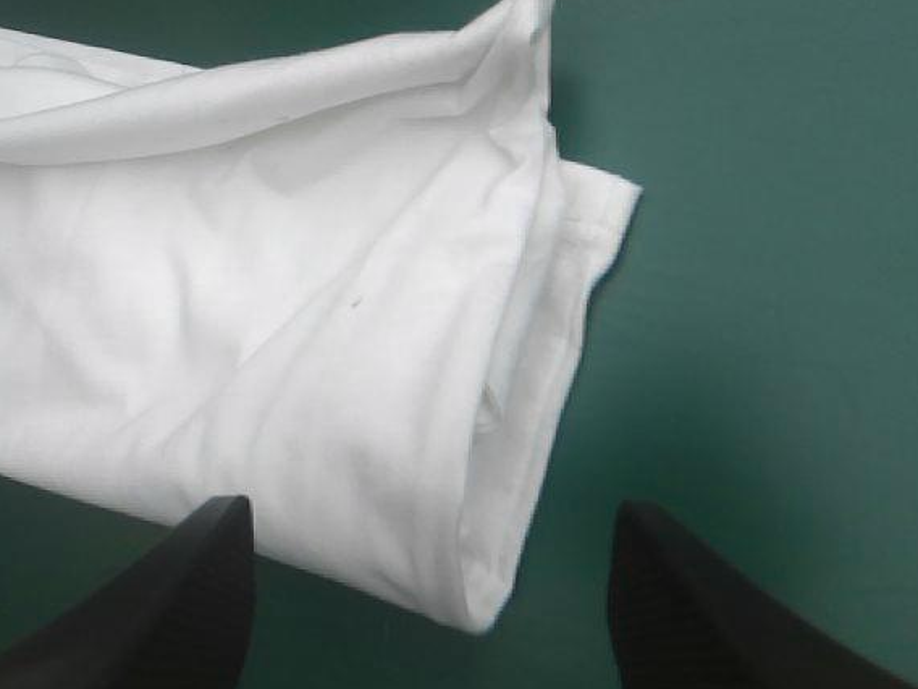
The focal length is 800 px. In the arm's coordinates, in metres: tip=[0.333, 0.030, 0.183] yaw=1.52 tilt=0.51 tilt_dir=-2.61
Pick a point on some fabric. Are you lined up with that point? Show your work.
Fabric: at (290, 282)
Going straight down, the gripper lands at: (538, 484)
Offset right in the image ≈ -0.079 m
Offset up in the image ≈ 0.059 m
Image right, in the arm's axes = (cos(yaw), sin(yaw)) = (cos(1.52), sin(1.52)) = (0.051, 0.999)
Image up, in the arm's axes = (-sin(yaw), cos(yaw)) = (-0.999, 0.051)
Move = offset right × image right + offset up × image up = -0.079 × (0.051, 0.999) + 0.059 × (-0.999, 0.051) = (-0.063, -0.076) m
Goal = tip + move = (0.333, 0.030) + (-0.063, -0.076) = (0.270, -0.046) m
Length of the move = √((-0.063)² + (-0.076)²) = 0.099 m
Lined up (within 0.02 m)? 0.099 ≥ 0.02, so no
